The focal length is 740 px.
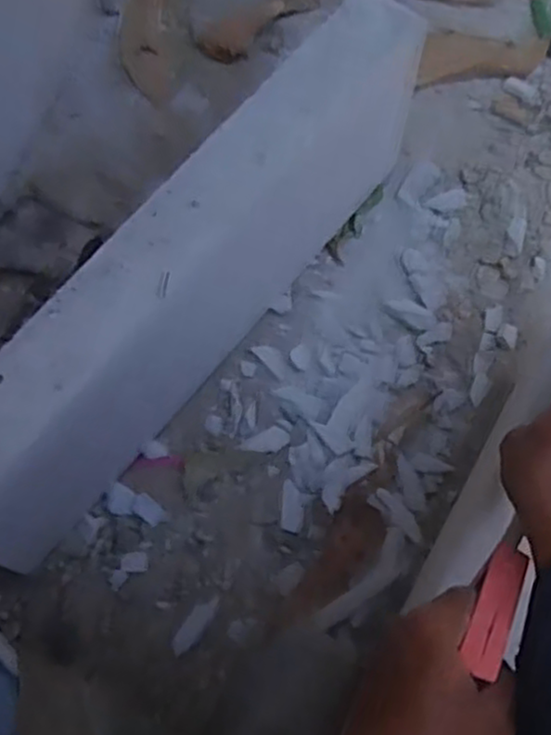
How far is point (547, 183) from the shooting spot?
0.891 meters

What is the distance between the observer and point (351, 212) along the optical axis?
0.838m

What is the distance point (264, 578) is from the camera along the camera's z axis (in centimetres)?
72.1

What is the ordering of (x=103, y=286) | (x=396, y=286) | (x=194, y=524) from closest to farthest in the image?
(x=103, y=286) → (x=194, y=524) → (x=396, y=286)

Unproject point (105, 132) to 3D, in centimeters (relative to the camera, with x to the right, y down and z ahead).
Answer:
(-19.8, -27.0, 87.6)

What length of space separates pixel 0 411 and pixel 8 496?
0.214ft

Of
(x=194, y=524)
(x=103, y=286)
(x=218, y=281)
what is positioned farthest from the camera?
(x=194, y=524)

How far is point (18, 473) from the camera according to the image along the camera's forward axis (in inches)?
21.27

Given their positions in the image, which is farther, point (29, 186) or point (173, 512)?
point (29, 186)

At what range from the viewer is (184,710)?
0.686 metres

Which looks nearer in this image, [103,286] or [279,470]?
[103,286]

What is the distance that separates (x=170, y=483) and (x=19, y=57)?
45.2 cm

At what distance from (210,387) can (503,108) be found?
48.7cm

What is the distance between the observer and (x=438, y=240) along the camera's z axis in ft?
2.805

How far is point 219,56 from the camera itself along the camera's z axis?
0.911 meters

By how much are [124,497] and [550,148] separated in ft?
2.072

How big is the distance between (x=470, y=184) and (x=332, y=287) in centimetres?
20.5

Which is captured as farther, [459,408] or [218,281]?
[459,408]

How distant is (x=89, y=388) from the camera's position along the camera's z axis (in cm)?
57.1

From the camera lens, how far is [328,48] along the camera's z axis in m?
0.656

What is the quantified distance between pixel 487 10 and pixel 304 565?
70.0 centimetres

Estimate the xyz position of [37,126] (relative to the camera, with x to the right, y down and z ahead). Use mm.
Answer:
(-257, -257, 813)

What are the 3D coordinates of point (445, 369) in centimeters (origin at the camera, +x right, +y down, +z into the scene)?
(18.0, 0.4, 79.8)
